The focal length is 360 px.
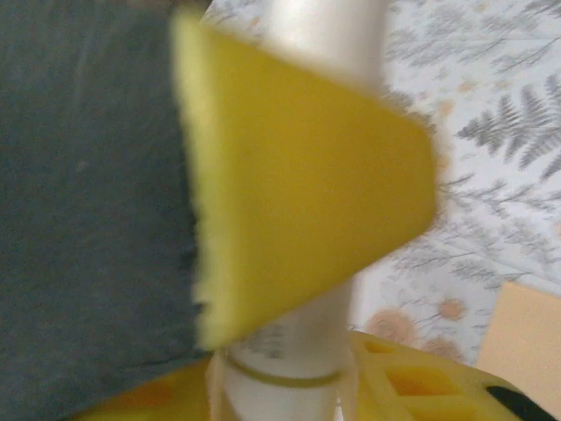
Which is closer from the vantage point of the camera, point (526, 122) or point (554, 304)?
point (554, 304)

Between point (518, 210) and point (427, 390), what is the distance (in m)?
0.278

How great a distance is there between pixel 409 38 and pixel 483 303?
0.291 meters

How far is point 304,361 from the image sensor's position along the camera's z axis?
0.061 metres

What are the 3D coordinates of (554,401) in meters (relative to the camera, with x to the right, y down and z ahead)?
(0.184, 0.129, 0.242)

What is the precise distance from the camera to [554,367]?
0.815 ft

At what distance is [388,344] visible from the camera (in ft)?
0.268

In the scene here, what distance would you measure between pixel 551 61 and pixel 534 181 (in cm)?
11.6

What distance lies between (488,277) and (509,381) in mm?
75

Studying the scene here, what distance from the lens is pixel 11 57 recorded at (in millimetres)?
36

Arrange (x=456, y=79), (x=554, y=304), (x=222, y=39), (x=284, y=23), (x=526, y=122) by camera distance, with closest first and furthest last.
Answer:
(x=222, y=39) < (x=284, y=23) < (x=554, y=304) < (x=526, y=122) < (x=456, y=79)

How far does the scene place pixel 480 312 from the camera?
11.07 inches

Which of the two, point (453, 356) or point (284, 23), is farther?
point (453, 356)

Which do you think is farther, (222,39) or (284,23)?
(284,23)

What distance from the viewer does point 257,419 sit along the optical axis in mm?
63

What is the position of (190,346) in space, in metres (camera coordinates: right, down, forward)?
(-0.009, 0.014, 0.038)

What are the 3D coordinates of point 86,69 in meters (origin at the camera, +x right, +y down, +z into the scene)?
(-0.019, -0.014, 0.036)

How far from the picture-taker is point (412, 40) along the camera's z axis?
1.313 ft

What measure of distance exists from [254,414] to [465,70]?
38.9cm

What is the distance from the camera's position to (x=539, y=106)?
0.313 meters

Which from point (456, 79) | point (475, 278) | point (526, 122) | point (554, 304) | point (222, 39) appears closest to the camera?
point (222, 39)

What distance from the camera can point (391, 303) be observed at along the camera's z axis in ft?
1.036

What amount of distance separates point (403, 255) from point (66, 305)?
0.318 metres
